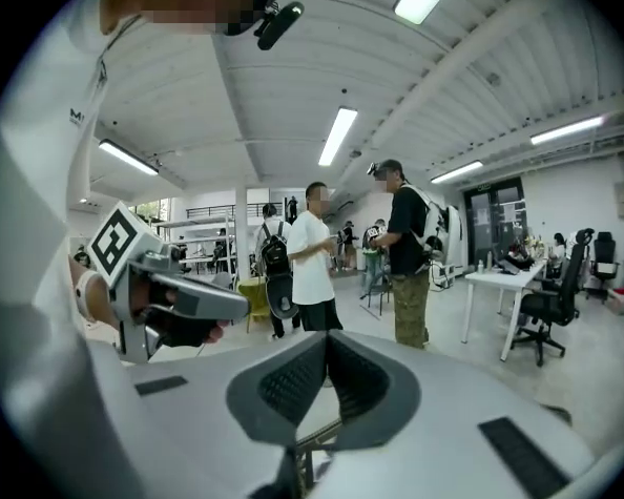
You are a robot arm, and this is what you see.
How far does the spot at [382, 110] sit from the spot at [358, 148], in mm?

roughly 971 mm

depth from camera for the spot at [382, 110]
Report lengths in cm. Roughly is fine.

Roughly 160 cm from the viewpoint.

